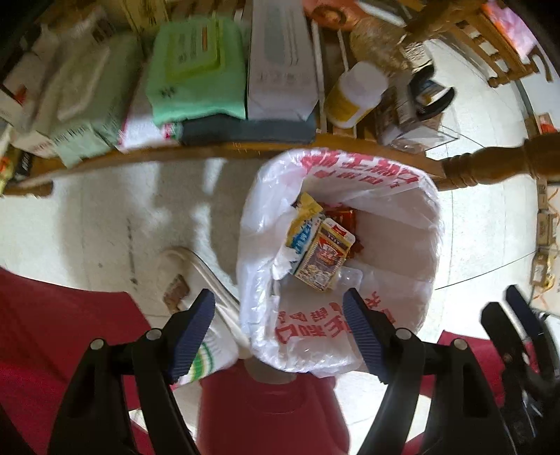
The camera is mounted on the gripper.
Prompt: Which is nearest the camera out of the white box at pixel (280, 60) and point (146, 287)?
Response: The white box at pixel (280, 60) is nearer.

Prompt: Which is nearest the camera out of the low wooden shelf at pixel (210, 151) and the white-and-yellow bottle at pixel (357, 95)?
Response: The white-and-yellow bottle is nearer.

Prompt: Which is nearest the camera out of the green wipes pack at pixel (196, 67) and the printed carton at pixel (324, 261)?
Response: The green wipes pack is nearer.

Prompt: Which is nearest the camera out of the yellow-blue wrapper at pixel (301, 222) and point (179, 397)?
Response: The yellow-blue wrapper at pixel (301, 222) is nearer.

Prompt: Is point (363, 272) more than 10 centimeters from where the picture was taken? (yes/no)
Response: yes

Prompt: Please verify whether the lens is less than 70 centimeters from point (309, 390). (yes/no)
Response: yes

